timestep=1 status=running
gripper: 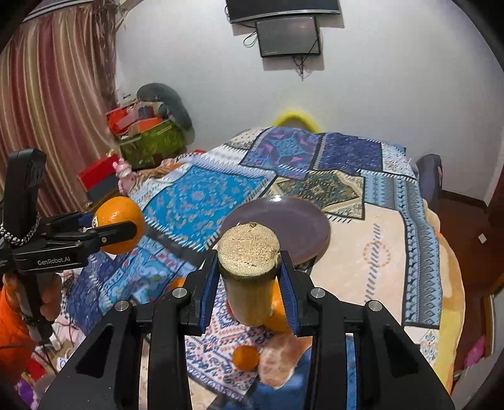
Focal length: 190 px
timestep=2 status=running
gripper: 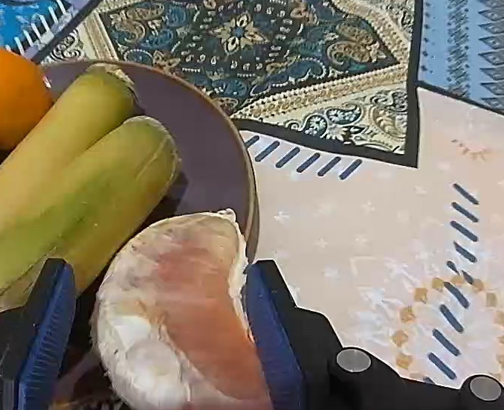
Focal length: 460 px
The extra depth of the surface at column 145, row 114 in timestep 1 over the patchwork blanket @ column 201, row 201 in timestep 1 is 843 millimetres.
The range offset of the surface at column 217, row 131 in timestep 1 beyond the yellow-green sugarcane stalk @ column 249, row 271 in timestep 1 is 1439 millimetres.
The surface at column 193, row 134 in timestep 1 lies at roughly 1634 millimetres from the camera.
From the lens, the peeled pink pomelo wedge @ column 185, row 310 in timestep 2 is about 129 millimetres away.
